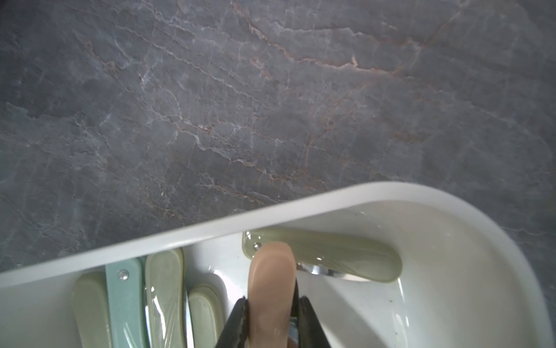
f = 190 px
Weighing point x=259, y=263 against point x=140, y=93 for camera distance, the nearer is point x=259, y=263.
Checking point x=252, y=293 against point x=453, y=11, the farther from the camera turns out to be point x=453, y=11.
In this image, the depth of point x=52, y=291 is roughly 4.8 inches.
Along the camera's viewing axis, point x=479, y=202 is 4.9 inches out.
